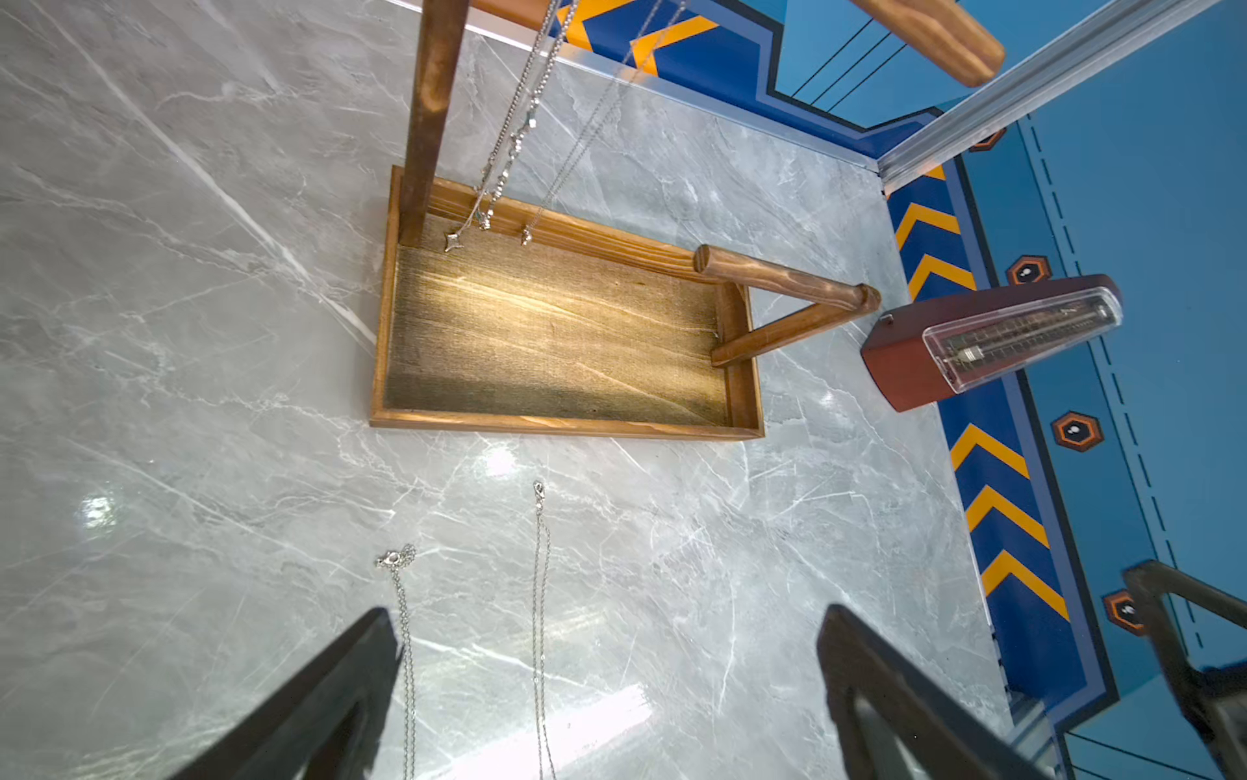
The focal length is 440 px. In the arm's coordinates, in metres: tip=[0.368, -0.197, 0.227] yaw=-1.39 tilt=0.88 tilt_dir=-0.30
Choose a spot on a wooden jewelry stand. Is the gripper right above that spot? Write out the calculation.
Wooden jewelry stand: pixel (591, 331)
Spot straight below the gripper: (444, 557)
Error right in the image ≈ 0.095 m
Error up in the image ≈ 0.157 m
Image right, in the arm's axes = (cos(yaw), sin(yaw)) = (cos(-1.39), sin(-1.39)) = (0.180, -0.984)
Image up, in the arm's axes = (-sin(yaw), cos(yaw)) = (0.984, 0.180)
Move = error right × image right + error up × image up = 0.095 × (0.180, -0.984) + 0.157 × (0.984, 0.180) = (0.172, -0.065) m
New position = tip + move = (0.368, -0.197) + (0.172, -0.065) = (0.540, -0.262) m
Length of the move = √(0.172² + (-0.065)²) = 0.184 m
Lined up (within 0.02 m)? 0.184 ≥ 0.02, so no
